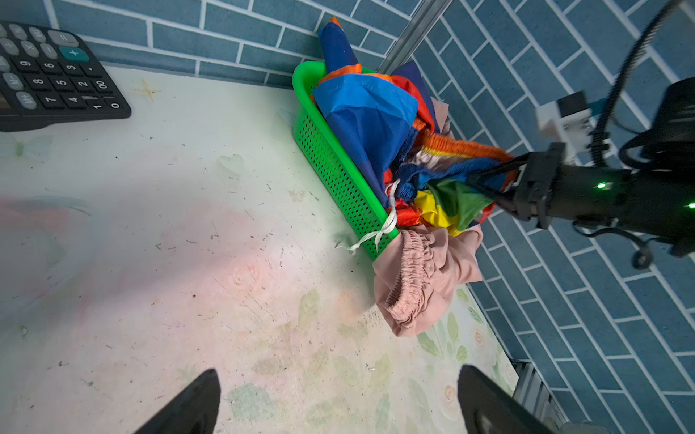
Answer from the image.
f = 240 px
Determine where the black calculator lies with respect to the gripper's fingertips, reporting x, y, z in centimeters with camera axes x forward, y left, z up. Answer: (15.4, 28.6, 19.6)
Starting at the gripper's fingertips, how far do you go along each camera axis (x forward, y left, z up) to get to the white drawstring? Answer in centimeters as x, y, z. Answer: (22.7, -6.8, 6.3)
